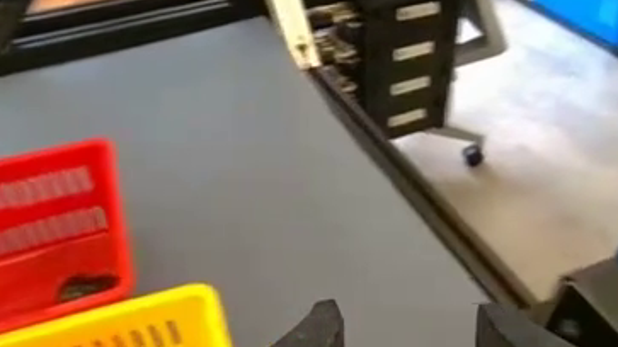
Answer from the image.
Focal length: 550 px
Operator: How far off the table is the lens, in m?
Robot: 0.224
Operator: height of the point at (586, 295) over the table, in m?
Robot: 0.056
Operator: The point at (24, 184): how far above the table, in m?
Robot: 0.042
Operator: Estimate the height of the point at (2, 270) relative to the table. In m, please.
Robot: 0.000
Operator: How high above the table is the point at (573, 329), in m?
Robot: 0.038
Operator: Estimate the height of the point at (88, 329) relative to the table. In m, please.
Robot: 0.052
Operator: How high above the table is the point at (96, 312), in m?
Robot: 0.057
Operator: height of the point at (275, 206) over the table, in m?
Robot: 0.000
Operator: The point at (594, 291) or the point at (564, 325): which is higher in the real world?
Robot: point at (594, 291)
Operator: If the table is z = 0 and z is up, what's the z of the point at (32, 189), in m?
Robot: 0.039
